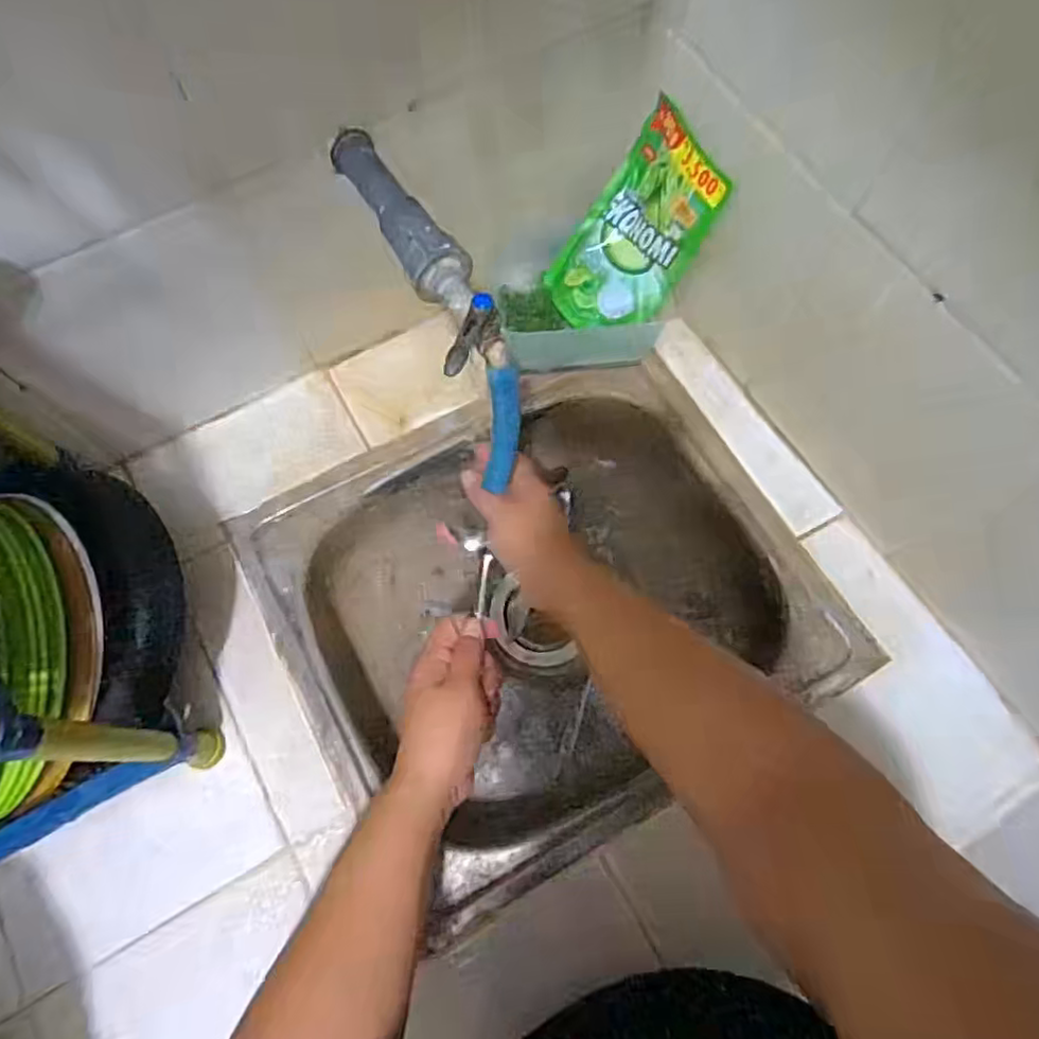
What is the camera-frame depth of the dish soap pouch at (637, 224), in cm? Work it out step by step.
Edges: (693, 133), (567, 326)
True size across the line of sight: about 19.8 cm
Size in pixels = sqrt((693 - 567)^2 + (326 - 133)^2) = 230 px
Focal length: about 670 px
Distance from the camera = focal length * true size / size in pixels = 670 * 19.8 / 230 = 57.7 cm
